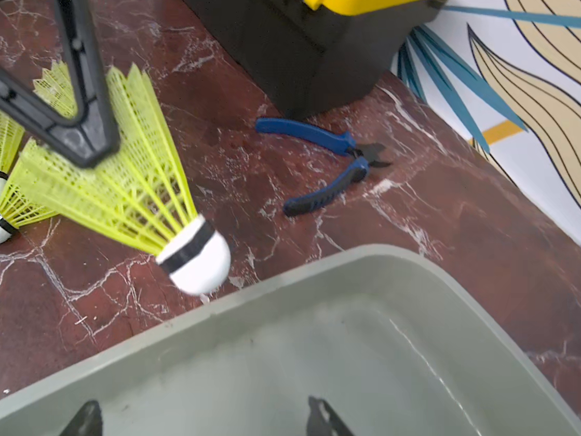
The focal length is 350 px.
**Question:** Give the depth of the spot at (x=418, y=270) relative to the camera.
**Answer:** It's roughly 11.3 in from the lens.

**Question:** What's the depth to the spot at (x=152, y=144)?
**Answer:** Close to 4.7 in.

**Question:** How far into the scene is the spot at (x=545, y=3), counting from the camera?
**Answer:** It's roughly 17.6 in from the lens.

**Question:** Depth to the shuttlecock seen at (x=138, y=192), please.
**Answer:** Close to 4.6 in.

